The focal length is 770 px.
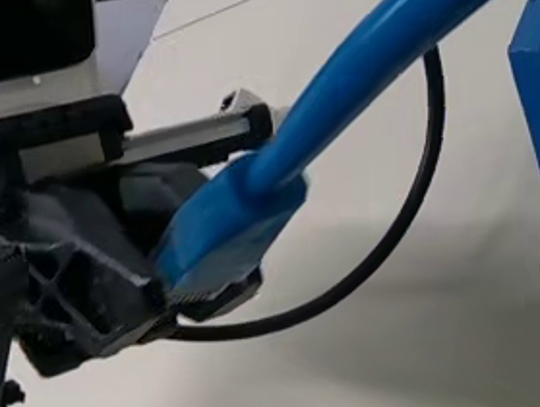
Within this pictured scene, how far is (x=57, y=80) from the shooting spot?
185 millimetres

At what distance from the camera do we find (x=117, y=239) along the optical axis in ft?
0.51

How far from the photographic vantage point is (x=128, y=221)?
0.574 feet

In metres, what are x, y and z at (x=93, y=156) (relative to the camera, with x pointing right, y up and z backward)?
(-0.043, 0.012, -0.185)

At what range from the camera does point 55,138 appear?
182 millimetres

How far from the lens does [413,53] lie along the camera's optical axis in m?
0.07

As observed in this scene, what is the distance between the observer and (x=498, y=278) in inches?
10.35

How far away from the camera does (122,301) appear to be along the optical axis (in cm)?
14.5

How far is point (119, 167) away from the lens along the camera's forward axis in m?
0.18

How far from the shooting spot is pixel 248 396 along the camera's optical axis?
34.1cm
